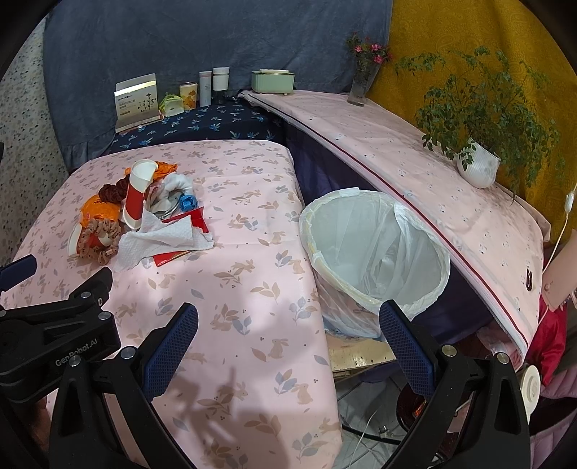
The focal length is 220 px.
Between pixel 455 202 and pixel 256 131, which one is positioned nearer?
pixel 455 202

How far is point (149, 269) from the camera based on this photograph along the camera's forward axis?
26.1 centimetres

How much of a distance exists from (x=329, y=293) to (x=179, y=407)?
0.234 m

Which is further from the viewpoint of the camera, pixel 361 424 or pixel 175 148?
pixel 361 424

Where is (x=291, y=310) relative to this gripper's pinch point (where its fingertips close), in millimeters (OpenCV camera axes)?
(1, 42, 120)

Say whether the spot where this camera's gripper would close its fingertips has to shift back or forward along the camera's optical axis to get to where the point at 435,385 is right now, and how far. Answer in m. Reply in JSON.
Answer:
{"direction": "back", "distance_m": 0.076}

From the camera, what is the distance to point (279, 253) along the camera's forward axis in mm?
304

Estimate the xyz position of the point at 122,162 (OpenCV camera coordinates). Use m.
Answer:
(-0.451, -0.215, 0.447)

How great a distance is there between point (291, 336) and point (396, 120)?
1.136 m

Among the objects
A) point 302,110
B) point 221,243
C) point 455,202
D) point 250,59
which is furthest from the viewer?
point 250,59

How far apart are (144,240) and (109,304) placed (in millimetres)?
101

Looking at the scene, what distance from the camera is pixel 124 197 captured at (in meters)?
0.288

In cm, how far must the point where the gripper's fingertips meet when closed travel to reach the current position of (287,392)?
12.7

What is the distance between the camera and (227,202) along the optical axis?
0.369m

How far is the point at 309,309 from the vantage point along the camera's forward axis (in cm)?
25.2

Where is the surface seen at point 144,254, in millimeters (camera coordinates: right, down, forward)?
(-205, 17, 268)

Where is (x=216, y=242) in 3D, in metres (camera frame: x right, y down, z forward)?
(-0.105, -0.001, 0.308)

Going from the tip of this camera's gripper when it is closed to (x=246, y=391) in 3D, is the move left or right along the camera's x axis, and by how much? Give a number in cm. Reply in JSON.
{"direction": "left", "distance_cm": 4.4}

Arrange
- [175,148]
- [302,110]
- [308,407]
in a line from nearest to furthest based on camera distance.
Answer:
[308,407] < [175,148] < [302,110]

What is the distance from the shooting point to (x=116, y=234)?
25.9 cm

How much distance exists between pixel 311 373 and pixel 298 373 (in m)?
0.013

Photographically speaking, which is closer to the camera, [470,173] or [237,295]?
[237,295]

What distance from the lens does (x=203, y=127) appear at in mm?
699

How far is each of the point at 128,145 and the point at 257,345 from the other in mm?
795

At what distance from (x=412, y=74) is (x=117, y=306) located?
53.13 inches

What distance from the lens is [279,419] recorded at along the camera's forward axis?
0.548 ft

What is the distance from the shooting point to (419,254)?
1.235ft
